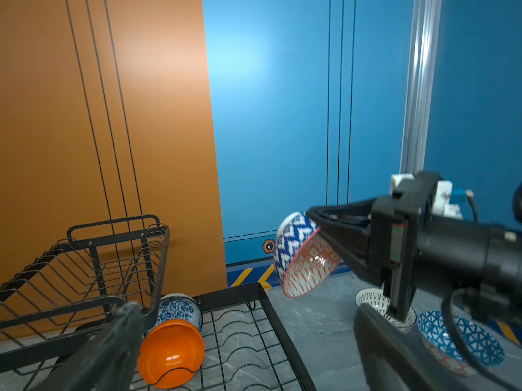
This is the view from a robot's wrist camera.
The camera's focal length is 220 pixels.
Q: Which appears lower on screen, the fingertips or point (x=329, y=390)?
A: point (x=329, y=390)
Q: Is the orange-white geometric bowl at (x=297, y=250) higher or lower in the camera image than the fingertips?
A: higher
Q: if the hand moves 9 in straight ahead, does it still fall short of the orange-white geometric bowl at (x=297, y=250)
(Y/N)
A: N
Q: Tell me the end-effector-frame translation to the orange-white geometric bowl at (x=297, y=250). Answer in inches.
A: 2.0 to the right, 2.4 down and 4.4 forward
